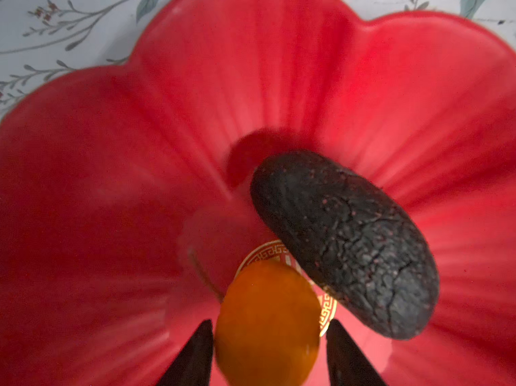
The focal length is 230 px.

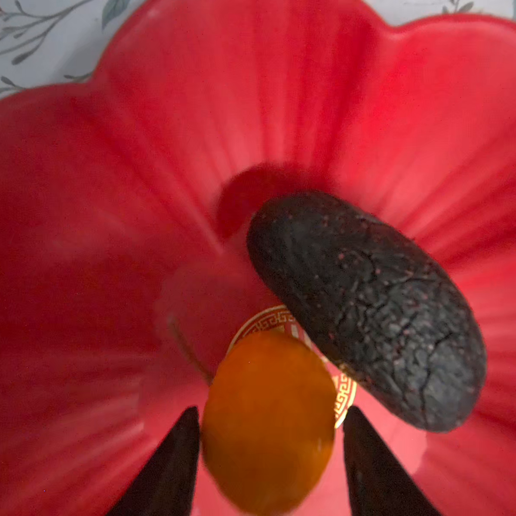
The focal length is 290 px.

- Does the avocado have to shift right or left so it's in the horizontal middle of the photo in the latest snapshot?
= left
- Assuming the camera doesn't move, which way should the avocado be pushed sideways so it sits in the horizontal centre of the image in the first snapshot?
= left
